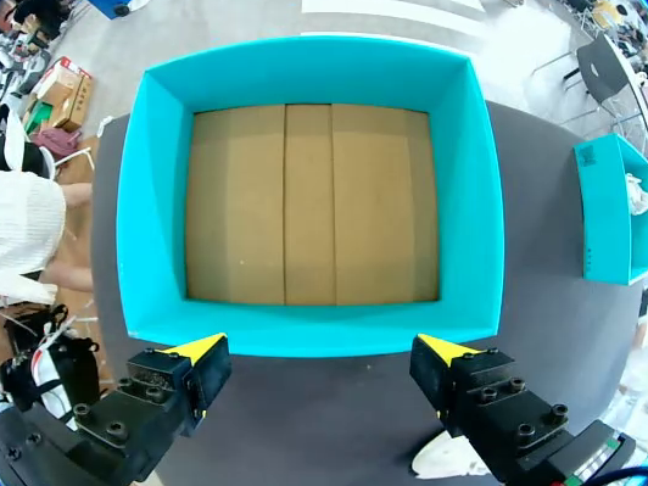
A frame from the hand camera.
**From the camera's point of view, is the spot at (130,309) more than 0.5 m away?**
no

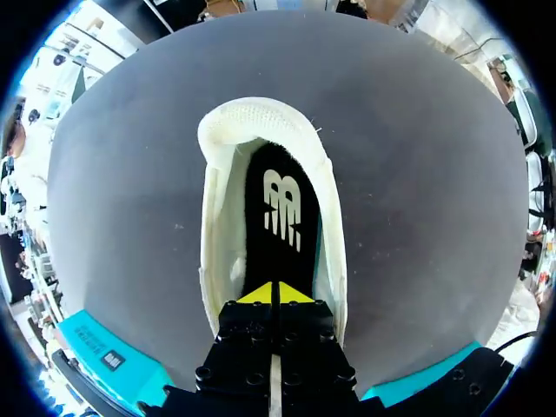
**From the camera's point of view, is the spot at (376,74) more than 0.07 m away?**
yes

